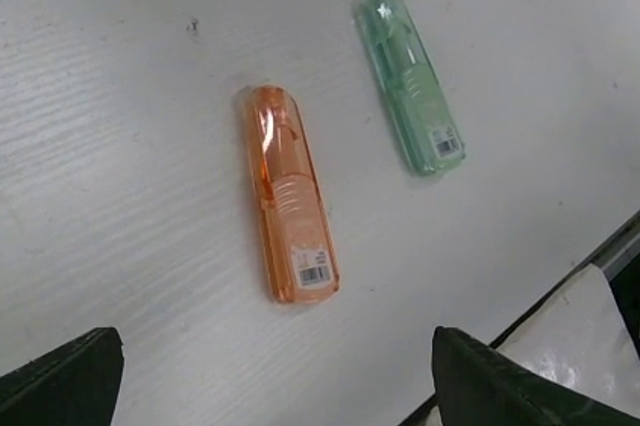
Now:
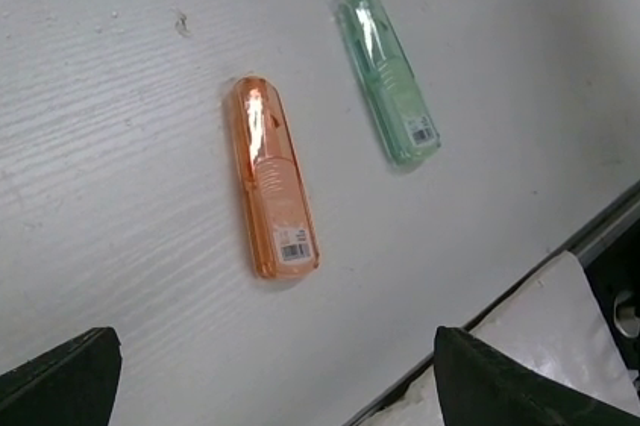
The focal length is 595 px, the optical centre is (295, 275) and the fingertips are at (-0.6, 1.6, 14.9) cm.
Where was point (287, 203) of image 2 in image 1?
[306, 223]
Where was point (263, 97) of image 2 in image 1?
[280, 108]
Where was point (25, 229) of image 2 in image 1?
[25, 256]
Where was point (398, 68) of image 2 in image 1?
[422, 75]
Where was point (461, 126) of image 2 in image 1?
[486, 134]
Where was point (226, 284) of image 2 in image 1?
[240, 309]
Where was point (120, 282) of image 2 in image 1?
[128, 311]
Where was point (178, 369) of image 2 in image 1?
[190, 402]
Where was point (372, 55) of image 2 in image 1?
[394, 61]
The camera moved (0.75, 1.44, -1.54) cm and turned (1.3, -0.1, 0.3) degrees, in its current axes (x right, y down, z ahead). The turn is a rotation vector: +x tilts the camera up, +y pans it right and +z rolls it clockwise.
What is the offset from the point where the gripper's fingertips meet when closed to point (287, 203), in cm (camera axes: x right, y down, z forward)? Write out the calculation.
Same point in image 1: (306, 223)
Lens distortion: small
Corrected for the turn = (306, 223) rotated by (-1.3, 0.1, -0.3) degrees = (307, 237)
Parallax in y = 237 - 203 = 34 px
Pixels from centre = 237 - 275 = -38 px
Depth = (focal length × move down - pixels from centre × move ahead) / parallax = (595 × 1.44 - (-38) × (-1.54)) / 34 = (856.8 - 58.52) / 34 = 798.28 / 34 = 23.5 cm
Right of the camera = (x - centre x) × depth / focal length = (287 - 295) × 23.5 / 595 = -0.3 cm
Down from the camera = (y - centre y) × depth / focal length = (203 - 275) × 23.5 / 595 = -2.8 cm
From the fingertips = (right, down, depth) - fingertips = (-0.3, -2.8, 23.5) - (-0.6, 1.6, 14.9) = (0.3, -4.4, 8.6) cm
Between the fingers? no
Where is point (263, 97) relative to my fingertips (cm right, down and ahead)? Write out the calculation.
Same point in image 1: (280, 108)
Lens distortion: small
Corrected for the turn = (280, 108) rotated by (-1.3, 0.1, -0.3) degrees = (280, 123)
Parallax in y = 123 - 97 = 26 px
Pixels from centre = 123 - 275 = -152 px
Depth = (focal length × move down - pixels from centre × move ahead) / parallax = (595 × 1.44 - (-152) × (-1.54)) / 26 = (856.8 - 234.08) / 26 = 622.72 / 26 = 24.0 cm
Right of the camera = (x - centre x) × depth / focal length = (263 - 295) × 24.0 / 595 = -1.3 cm
Down from the camera = (y - centre y) × depth / focal length = (97 - 275) × 24.0 / 595 = -7.2 cm
From the fingertips = (right, down, depth) - fingertips = (-1.3, -7.2, 24.0) - (-0.6, 1.6, 14.9) = (-0.7, -8.8, 9.1) cm
Between the fingers? no
